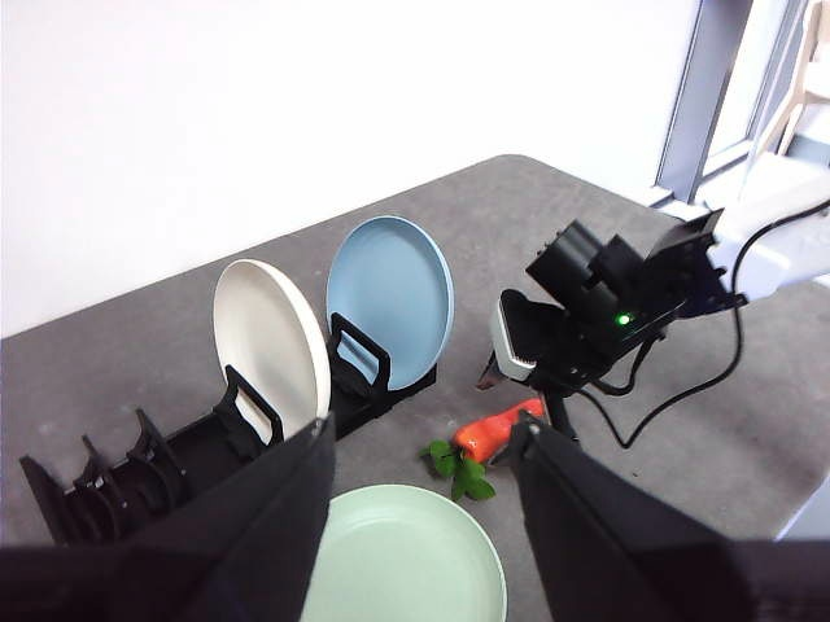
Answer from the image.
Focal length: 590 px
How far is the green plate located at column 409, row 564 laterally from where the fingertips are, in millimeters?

14 mm left.

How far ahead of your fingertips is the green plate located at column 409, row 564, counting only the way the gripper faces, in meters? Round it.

~0.30 m.

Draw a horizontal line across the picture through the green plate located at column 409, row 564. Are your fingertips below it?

No.

